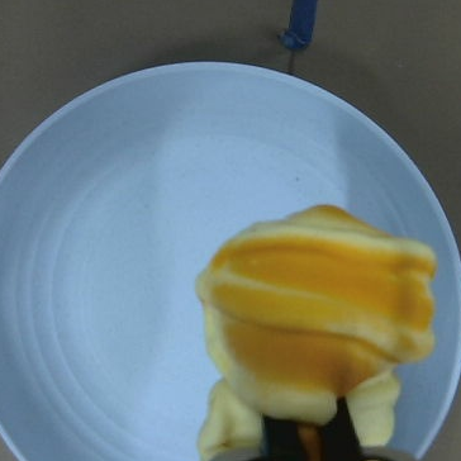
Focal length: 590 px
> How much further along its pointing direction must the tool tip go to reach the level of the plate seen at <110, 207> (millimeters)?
100
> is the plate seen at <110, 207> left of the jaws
yes
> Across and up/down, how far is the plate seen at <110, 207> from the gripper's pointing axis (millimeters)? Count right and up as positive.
-76, 48
